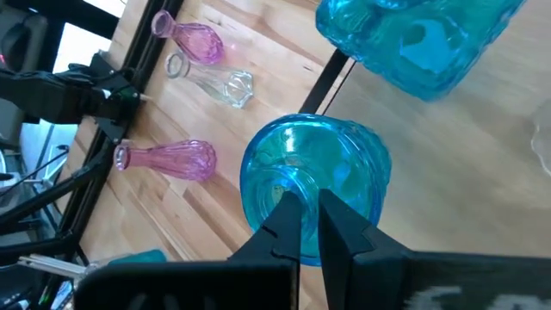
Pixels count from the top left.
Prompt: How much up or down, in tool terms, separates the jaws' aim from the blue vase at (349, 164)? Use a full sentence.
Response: In the gripper's frame, the blue vase at (349, 164) sits relative to its pointing line, up or down, at 1.0 centimetres up.

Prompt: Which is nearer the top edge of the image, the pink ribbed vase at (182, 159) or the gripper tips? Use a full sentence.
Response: The pink ribbed vase at (182, 159) is closer to the top edge than the gripper tips.

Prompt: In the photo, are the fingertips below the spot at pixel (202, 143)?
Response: Yes.

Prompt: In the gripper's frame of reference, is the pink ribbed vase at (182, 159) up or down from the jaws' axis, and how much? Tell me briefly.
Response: Move the gripper 10.3 centimetres down.

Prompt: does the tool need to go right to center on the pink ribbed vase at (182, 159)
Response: No

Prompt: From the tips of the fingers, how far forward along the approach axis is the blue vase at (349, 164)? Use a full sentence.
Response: The blue vase at (349, 164) lies ahead of the gripper tips, along the gripper axis, by 1.3 centimetres.

